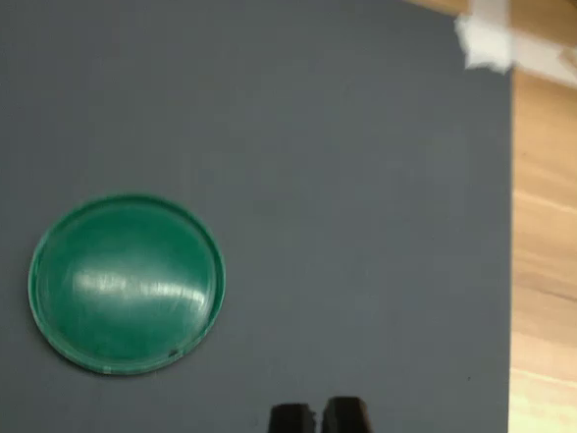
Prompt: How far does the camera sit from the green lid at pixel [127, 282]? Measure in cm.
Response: About 28.2 cm

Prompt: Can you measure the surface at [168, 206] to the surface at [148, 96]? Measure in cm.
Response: About 7.2 cm

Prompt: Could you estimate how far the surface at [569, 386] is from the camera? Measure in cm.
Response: About 31.9 cm

